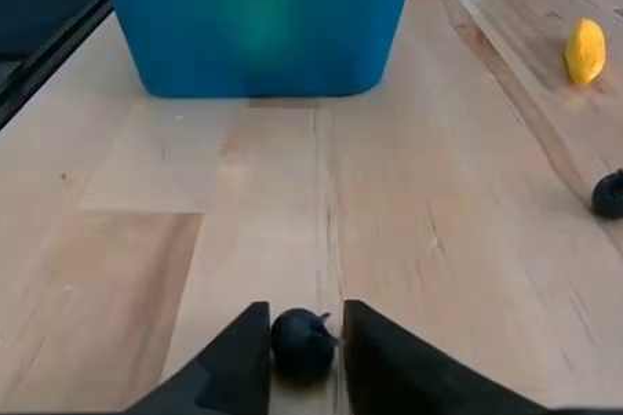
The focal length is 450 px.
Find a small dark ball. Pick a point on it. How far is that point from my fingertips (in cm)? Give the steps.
Where the fingertips would meet: pixel (311, 319), depth: about 10.9 cm
Small dark ball: pixel (302, 339), depth: about 10.0 cm
Forward = object depth - fingertip depth = 10.0 - 10.9 = -0.9 cm
Right of the fingertips: about -0.3 cm
Down from the fingertips: about 0.3 cm
Distance = sqrt(forward^2 + right^2 + down^2) = sqrt((-0.9)^2 + (-0.3)^2 + 0.3^2) = 1.0 cm
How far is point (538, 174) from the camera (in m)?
0.158
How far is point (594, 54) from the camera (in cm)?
20.6
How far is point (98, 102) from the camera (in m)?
0.204
